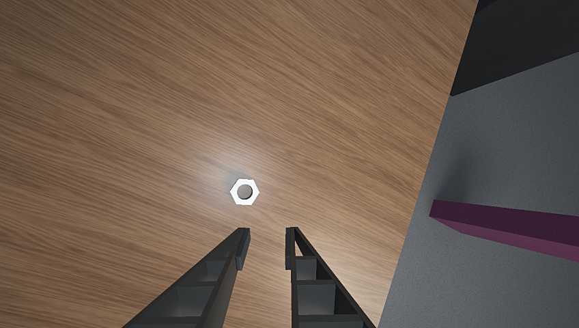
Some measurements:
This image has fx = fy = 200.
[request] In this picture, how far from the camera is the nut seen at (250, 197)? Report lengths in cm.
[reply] About 25.9 cm
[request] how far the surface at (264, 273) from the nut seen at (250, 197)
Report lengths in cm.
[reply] About 10.9 cm
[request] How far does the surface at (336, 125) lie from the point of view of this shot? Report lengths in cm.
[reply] About 32.1 cm
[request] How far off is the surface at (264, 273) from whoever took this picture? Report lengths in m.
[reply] About 0.276 m
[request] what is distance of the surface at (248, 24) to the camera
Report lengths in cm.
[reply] About 28.8 cm
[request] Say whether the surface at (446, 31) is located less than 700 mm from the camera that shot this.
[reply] Yep
